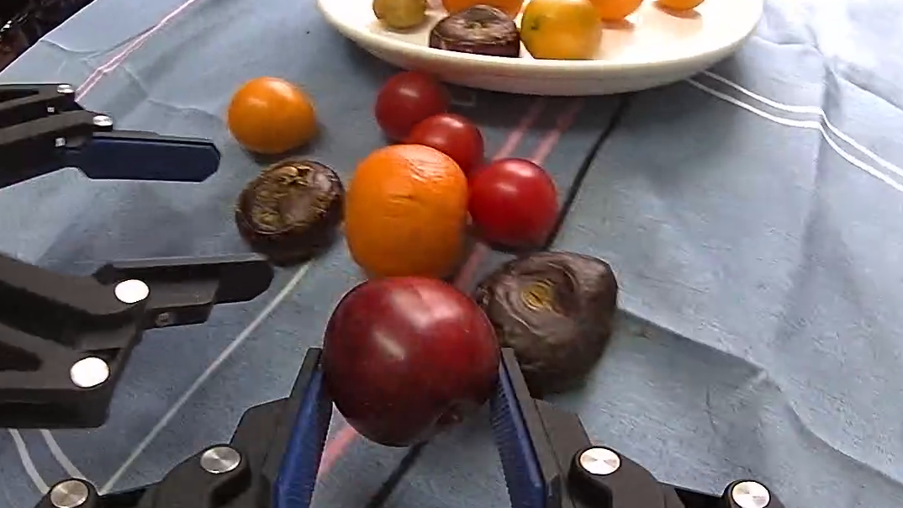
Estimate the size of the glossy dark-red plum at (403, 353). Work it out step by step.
Actual size ≈ 3.8 cm
Opposite edges: (330, 397), (480, 307)
Size in pixels = √((480 − 330)² + (397 − 307)²) = 175 px
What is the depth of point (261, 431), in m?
0.089
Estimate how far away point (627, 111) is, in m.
0.213
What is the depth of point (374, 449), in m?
0.139
